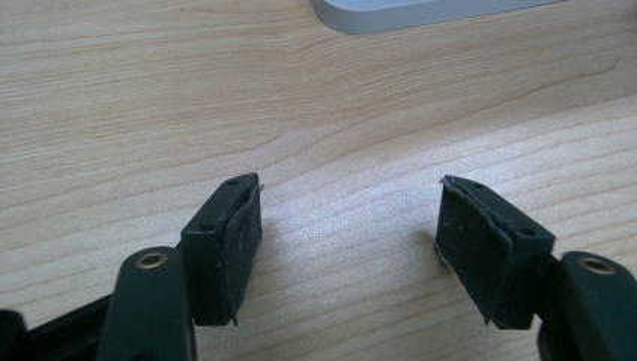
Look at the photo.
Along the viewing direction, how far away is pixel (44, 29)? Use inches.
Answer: It's 6in away.
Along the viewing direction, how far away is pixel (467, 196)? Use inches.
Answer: It's 3in away.
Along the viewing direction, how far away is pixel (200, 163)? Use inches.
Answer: It's 5in away.
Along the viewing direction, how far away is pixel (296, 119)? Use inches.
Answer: It's 5in away.
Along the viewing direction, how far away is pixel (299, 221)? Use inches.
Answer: It's 4in away.
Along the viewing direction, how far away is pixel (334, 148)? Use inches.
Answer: It's 5in away.
